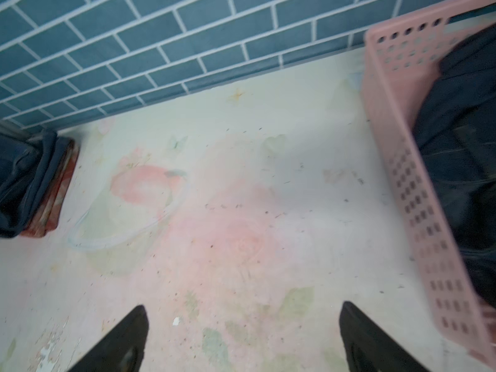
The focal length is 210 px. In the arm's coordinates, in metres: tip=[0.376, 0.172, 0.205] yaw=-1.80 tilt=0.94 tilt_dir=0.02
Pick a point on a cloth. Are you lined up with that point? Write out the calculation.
Cloth: pixel (474, 124)
Going straight down, the gripper lands at: (287, 303)
Gap right in the picture ~ 0.215 m
Gap up in the picture ~ 0.159 m
Picture right, in the arm's axes = (cos(yaw), sin(yaw)) = (cos(-1.80), sin(-1.80)) = (-0.227, -0.974)
Picture up, in the arm's axes = (-sin(yaw), cos(yaw)) = (0.974, -0.227)
Move = gap right * picture right + gap up * picture up = 0.215 * (-0.227, -0.974) + 0.159 * (0.974, -0.227) = (0.106, -0.246) m
New position = tip + move = (0.376, 0.172) + (0.106, -0.246) = (0.482, -0.074) m
Length of the move = sqrt(0.106**2 + (-0.246)**2) = 0.268 m
Lined up (within 0.02 m)? 0.268 >= 0.02, so no
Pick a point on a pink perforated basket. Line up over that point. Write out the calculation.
Pink perforated basket: pixel (407, 43)
Going straight down, the gripper lands at: (287, 303)
Gap right in the picture ~ 0.188 m
Gap up in the picture ~ 0.281 m
Picture right, in the arm's axes = (cos(yaw), sin(yaw)) = (cos(-1.80), sin(-1.80)) = (-0.227, -0.974)
Picture up, in the arm's axes = (-sin(yaw), cos(yaw)) = (0.974, -0.227)
Move = gap right * picture right + gap up * picture up = 0.188 * (-0.227, -0.974) + 0.281 * (0.974, -0.227) = (0.231, -0.247) m
New position = tip + move = (0.376, 0.172) + (0.231, -0.247) = (0.607, -0.075) m
Length of the move = sqrt(0.231**2 + (-0.247)**2) = 0.338 m
Already lined up (within 0.02 m)? 0.338 >= 0.02, so no
